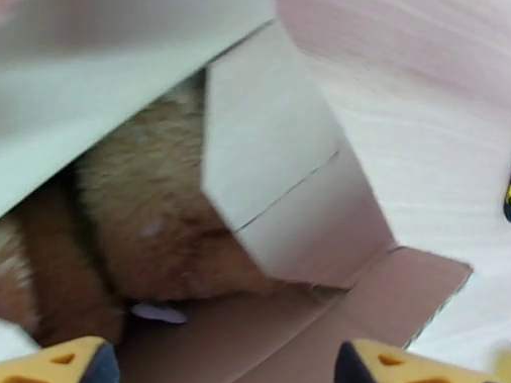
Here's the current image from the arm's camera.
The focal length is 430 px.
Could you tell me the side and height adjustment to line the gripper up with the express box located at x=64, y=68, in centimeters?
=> left: 5.3 cm, up: 4.9 cm
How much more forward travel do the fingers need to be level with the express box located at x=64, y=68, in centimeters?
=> 6.9 cm
